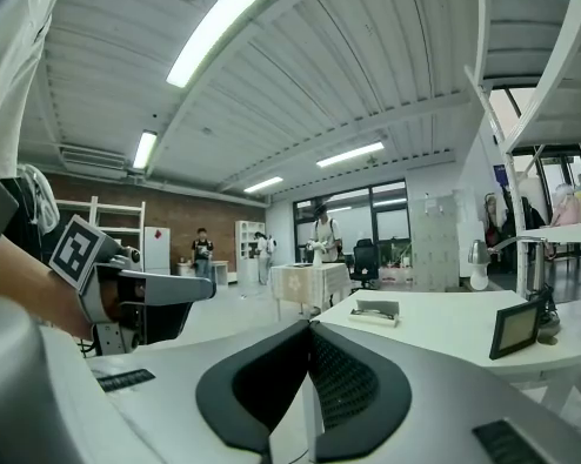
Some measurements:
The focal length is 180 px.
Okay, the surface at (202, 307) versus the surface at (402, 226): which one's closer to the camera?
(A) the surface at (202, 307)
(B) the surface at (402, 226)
A
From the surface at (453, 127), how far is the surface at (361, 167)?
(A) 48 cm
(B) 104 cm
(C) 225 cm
C
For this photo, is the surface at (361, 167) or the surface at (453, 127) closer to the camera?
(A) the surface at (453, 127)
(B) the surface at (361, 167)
A
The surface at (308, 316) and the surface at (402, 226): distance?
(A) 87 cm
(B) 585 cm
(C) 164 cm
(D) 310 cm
D
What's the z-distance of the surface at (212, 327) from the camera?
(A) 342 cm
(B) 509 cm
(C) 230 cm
C
